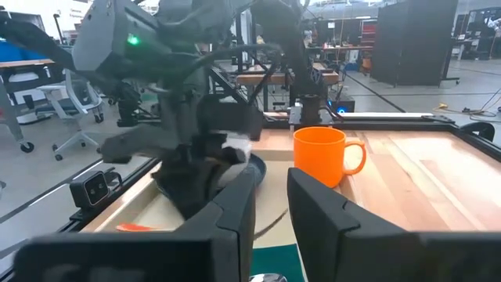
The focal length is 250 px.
Is the orange mug at (314, 148) on the gripper's right or left side?
Answer: right
Is the green cloth at (275, 259) on the gripper's right or left side?
Answer: right
If I'm looking through this camera, how far away is the orange mug at (314, 148), in centimeters? A rough figure will do. Write numbers in words.
Answer: forty centimetres
Robot, how far forward along the approach axis is the green cloth at (275, 259) from your fingertips, in centimeters? A rough figure will do. Write numbers in words.
Answer: thirteen centimetres
Looking at the wrist camera feed, what's the up/down separation between the green cloth at (275, 259) and the gripper's pointing line, in centimeters? A rough figure will do. Write numbers in words.
Answer: down eighteen centimetres
